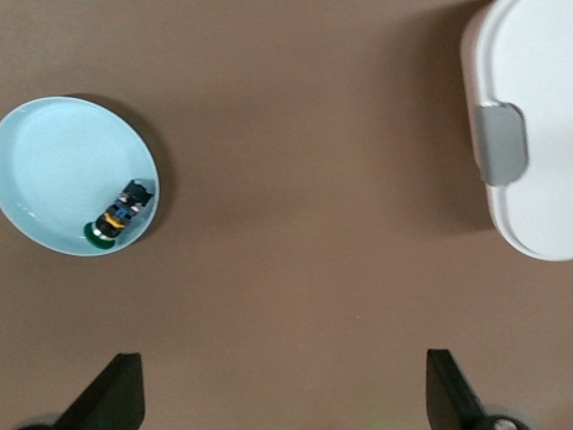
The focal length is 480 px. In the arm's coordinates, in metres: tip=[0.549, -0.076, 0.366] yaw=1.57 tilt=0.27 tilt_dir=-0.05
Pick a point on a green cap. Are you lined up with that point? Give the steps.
Green cap: at (118, 223)
Where the gripper would land: (312, 112)
Error right in the picture: about -0.211 m
Error up in the picture: about -0.107 m
Picture right, in the arm's axes = (cos(yaw), sin(yaw)) = (cos(1.57), sin(1.57)) = (0.001, 1.000)
Picture up, in the arm's axes = (-sin(yaw), cos(yaw)) = (-1.000, 0.001)
Move = error right * picture right + error up * picture up = -0.211 * (0.001, 1.000) + (-0.107) * (-1.000, 0.001) = (0.107, -0.211) m
New position = tip + move = (0.549, -0.076) + (0.107, -0.211) = (0.656, -0.287) m
Length of the move = sqrt(0.107^2 + (-0.211)^2) = 0.237 m
Lined up (within 0.02 m)? 0.237 >= 0.02, so no
